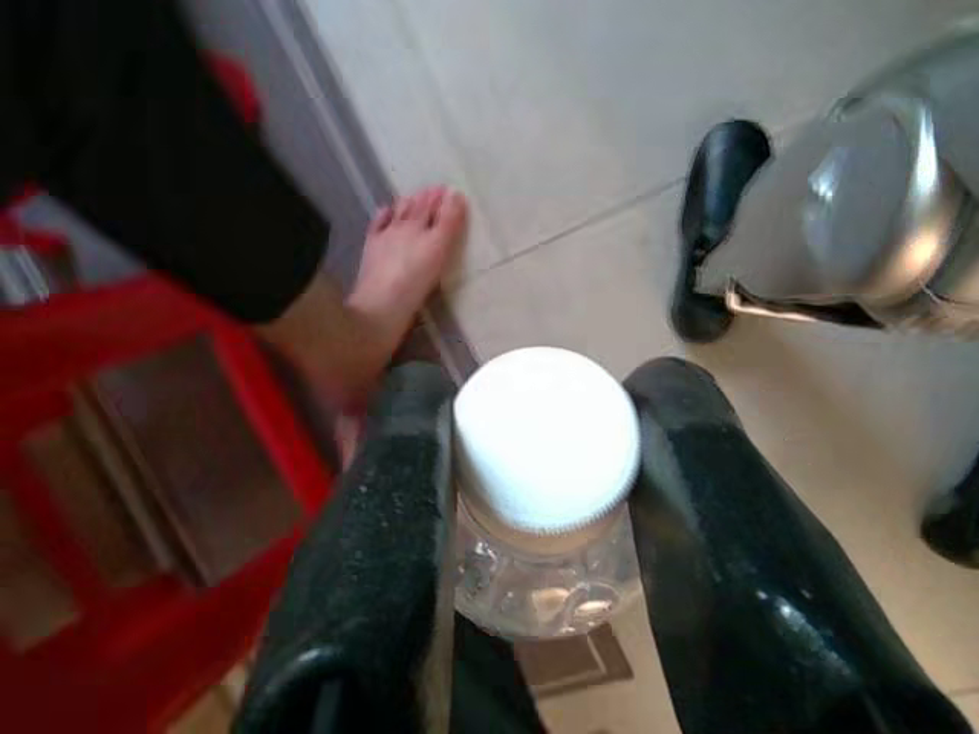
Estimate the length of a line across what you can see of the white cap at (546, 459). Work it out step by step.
Actual span ≈ 2.7 cm
Endpoints: (546, 347), (546, 532)
Span in the image = 532 − 347 = 185 px
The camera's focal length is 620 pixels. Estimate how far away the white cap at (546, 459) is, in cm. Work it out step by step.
Depth = focal length × actual span / span in the image = 620 × 2.7 / 185 = 9.0 cm
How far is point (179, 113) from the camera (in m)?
0.321
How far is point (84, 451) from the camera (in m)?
0.834
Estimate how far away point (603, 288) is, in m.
0.642
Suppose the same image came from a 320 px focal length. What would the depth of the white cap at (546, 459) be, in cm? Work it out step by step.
Depth = focal length × actual span / span in the image = 320 × 2.7 / 185 = 4.7 cm
